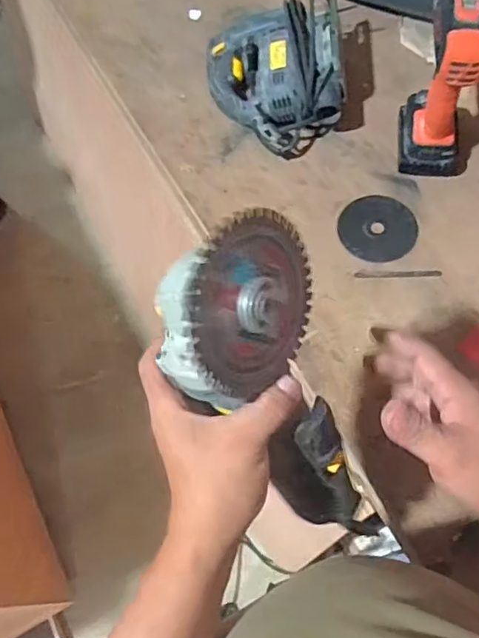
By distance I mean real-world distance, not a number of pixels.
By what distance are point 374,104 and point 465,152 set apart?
0.495 ft

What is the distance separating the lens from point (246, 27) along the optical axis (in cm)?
84.1

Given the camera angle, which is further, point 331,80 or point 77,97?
point 77,97

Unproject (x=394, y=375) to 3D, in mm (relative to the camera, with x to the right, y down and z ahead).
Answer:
(125, 46, 452)

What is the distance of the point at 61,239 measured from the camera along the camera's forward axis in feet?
6.726

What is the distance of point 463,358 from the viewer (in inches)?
25.52

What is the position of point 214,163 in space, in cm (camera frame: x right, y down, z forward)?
(-3.3, -21.2, 79.6)

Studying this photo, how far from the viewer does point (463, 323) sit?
658 mm

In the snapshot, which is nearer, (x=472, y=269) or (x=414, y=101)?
(x=472, y=269)

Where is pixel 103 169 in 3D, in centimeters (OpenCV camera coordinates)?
(-35.5, -39.2, 154.4)

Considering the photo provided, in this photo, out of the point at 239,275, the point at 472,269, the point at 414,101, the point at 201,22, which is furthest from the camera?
the point at 201,22

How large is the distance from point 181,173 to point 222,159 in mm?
60

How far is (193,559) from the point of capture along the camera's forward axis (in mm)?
339

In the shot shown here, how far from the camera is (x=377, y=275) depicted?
0.699 metres

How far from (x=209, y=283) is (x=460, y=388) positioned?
198mm

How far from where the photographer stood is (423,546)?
0.568 m

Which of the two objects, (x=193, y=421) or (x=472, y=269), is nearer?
(x=193, y=421)

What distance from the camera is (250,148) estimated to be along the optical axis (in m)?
0.800

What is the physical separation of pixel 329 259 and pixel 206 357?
0.460 m

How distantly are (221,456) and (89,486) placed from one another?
1.309 metres

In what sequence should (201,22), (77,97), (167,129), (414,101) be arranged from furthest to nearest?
1. (77,97)
2. (201,22)
3. (167,129)
4. (414,101)

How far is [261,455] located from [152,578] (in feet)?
0.335

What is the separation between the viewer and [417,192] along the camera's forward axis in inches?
29.46
